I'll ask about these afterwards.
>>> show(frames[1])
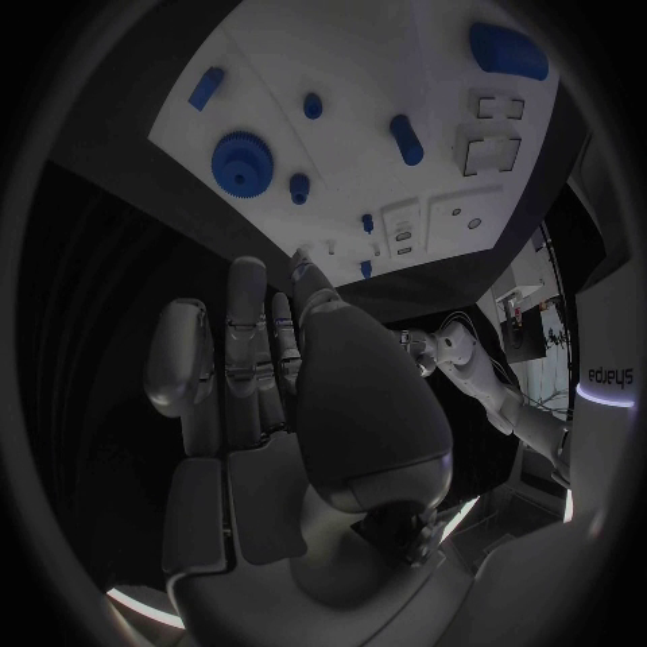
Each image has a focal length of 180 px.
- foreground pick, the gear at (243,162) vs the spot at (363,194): The gear at (243,162)
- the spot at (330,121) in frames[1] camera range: 0.113 m
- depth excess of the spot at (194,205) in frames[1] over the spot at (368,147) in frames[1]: 0.047 m
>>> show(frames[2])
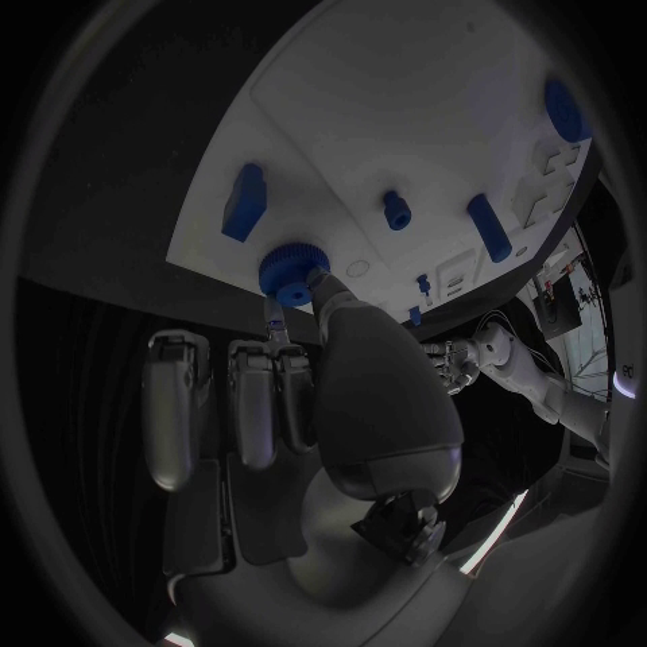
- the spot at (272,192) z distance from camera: 0.089 m
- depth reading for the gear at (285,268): 0.128 m
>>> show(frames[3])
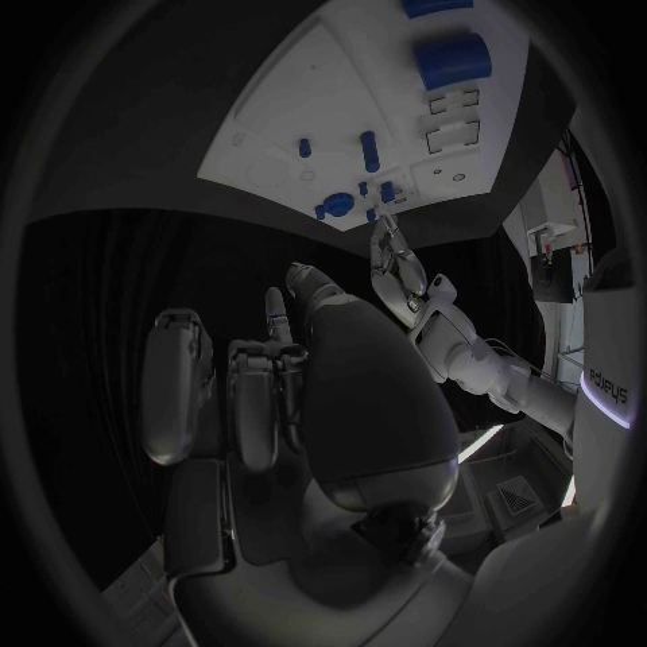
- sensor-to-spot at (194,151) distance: 0.155 m
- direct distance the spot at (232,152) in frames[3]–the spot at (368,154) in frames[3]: 0.165 m
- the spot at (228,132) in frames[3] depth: 0.144 m
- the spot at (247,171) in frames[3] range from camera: 0.214 m
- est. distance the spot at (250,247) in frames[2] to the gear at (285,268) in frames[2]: 0.029 m
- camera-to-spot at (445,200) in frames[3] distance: 0.304 m
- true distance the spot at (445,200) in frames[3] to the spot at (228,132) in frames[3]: 0.412 m
